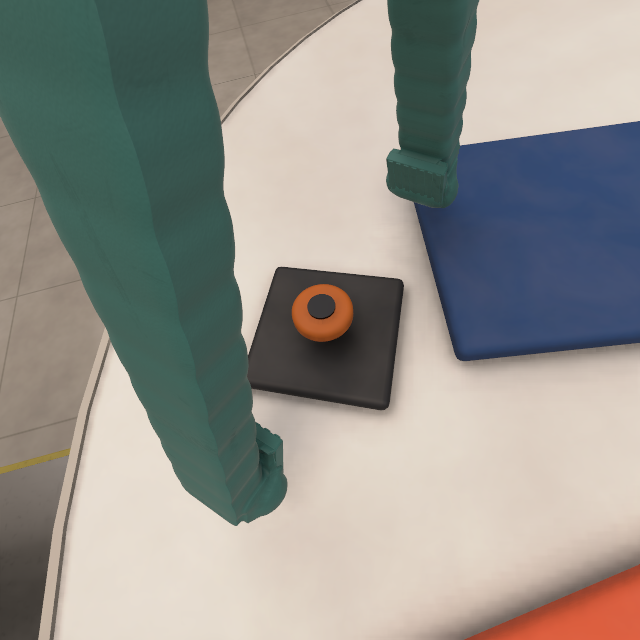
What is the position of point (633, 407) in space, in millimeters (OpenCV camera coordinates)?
(189, 53, 233)

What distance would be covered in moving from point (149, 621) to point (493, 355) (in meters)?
0.25

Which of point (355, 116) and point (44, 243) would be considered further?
point (44, 243)

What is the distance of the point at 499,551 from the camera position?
205 millimetres

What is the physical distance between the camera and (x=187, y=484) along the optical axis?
0.16 meters

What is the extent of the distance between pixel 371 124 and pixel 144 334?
37.4 centimetres

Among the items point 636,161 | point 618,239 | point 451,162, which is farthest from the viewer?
point 636,161

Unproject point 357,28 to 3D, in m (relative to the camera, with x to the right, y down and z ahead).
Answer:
(0.047, -0.366, 0.486)

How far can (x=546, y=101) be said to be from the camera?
379mm

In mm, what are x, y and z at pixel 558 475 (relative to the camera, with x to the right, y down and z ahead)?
(135, 88, 219)

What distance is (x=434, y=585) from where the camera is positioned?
0.20 metres

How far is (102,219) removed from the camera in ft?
0.22

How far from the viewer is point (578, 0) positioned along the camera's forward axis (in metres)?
0.46

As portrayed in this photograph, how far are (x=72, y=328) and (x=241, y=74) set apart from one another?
56.19 inches

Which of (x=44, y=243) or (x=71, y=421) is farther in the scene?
(x=44, y=243)

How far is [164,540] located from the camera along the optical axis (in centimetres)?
22.4

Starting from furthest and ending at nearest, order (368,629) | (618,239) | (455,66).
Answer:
(618,239), (368,629), (455,66)

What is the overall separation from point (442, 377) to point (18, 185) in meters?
2.01

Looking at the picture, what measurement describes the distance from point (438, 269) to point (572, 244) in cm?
9.6

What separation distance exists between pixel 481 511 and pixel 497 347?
96 mm

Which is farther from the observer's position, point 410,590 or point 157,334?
point 410,590

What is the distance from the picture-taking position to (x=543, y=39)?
0.43 meters

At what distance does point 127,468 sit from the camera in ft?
0.81
